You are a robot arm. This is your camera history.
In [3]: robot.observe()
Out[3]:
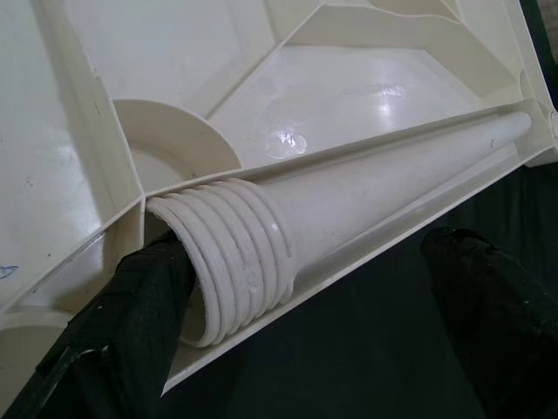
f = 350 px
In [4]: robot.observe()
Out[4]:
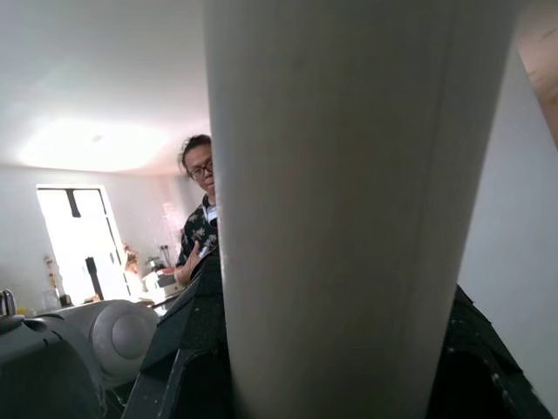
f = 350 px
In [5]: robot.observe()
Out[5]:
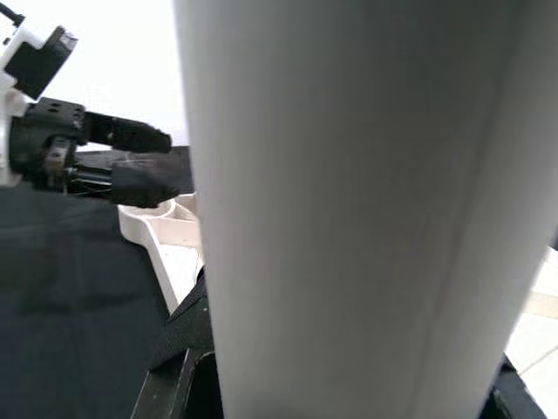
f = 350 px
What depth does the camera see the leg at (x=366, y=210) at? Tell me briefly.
Looks like 1.7 inches.
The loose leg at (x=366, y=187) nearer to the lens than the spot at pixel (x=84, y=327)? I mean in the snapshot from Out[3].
no
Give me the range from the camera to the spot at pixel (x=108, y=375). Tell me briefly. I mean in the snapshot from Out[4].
9.9 inches, roughly.
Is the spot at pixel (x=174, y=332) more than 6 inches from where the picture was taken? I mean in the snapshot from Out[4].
no
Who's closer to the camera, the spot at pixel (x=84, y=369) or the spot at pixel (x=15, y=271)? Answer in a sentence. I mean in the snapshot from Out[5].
The spot at pixel (x=84, y=369) is closer.
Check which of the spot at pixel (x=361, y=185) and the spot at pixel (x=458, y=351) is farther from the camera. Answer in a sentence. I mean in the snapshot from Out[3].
It would be the spot at pixel (x=361, y=185).
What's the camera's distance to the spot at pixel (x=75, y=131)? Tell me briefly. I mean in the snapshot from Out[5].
Estimated at 10.4 inches.
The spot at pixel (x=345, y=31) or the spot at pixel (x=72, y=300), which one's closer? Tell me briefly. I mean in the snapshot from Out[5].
The spot at pixel (x=345, y=31), by the look of it.
